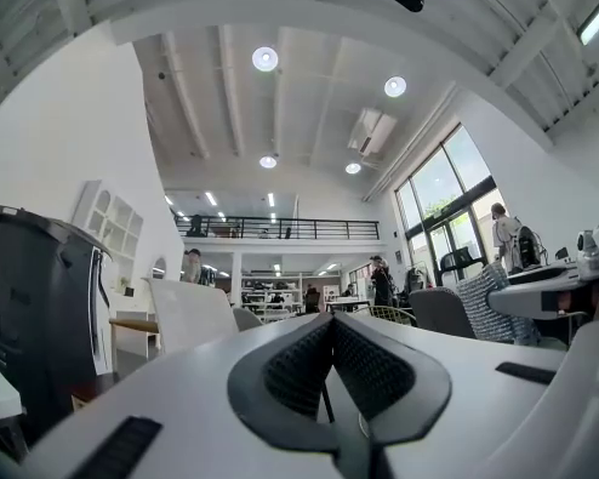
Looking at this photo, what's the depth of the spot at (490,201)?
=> 8.0 ft
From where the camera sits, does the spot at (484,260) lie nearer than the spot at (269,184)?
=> yes
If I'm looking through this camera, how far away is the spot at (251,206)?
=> 20.6 ft
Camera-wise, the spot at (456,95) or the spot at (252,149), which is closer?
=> the spot at (456,95)
